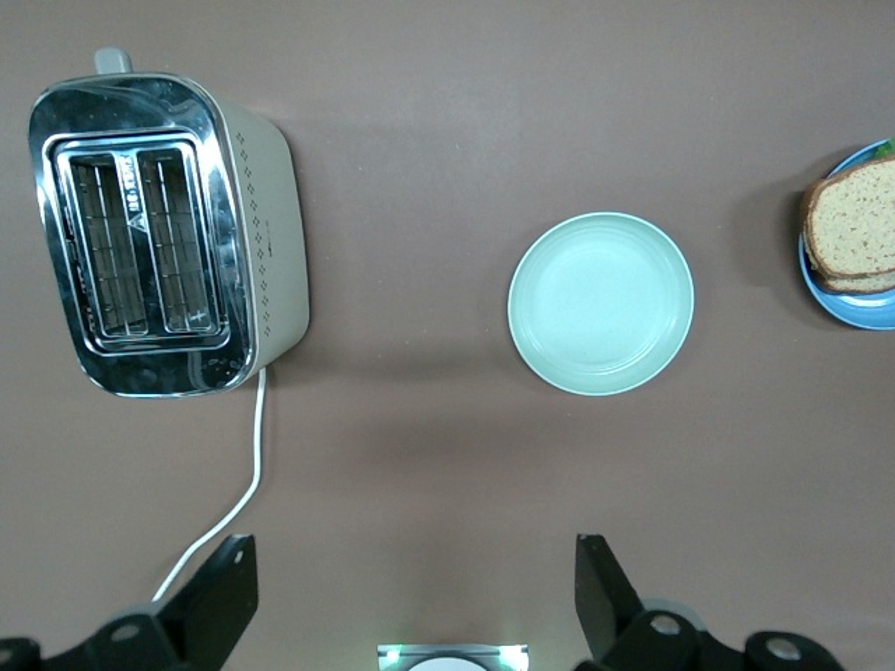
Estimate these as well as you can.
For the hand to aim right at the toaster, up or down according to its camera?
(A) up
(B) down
(A) up

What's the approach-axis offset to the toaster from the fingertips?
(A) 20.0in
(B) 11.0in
(B) 11.0in

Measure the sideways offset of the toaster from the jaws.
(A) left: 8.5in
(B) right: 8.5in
(A) left: 8.5in

